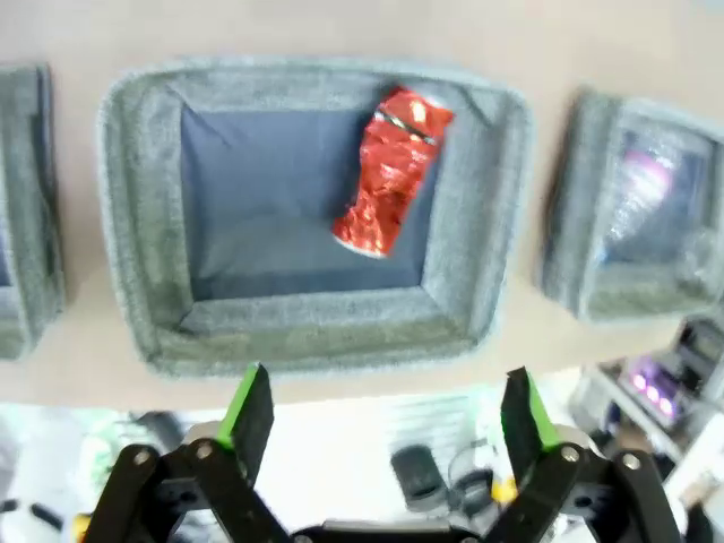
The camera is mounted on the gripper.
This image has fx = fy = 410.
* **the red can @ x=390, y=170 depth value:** 28.2 centimeters.
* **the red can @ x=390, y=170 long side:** 11.7 centimeters.
